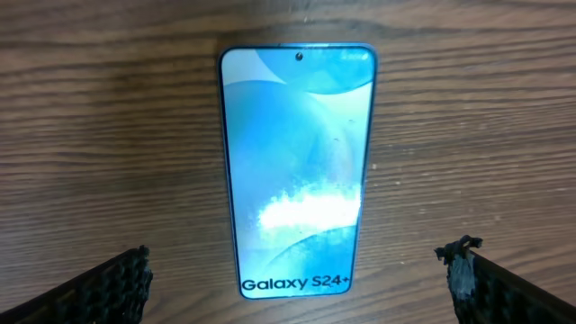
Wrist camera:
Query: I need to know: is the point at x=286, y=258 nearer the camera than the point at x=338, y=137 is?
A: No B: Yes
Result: A
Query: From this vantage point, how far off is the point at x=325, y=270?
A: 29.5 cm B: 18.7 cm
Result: B
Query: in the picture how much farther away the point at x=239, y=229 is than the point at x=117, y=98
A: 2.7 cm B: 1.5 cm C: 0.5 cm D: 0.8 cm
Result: A
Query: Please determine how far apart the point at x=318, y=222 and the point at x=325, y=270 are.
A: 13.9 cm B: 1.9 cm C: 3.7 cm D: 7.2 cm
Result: C
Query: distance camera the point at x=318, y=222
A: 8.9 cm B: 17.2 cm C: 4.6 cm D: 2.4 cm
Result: B
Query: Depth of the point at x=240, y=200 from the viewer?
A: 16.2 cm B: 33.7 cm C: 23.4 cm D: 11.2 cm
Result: A
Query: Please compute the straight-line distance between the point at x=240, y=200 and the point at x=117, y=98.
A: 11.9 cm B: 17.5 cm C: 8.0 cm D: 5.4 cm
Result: C
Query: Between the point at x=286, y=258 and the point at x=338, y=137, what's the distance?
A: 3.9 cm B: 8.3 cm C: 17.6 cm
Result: B
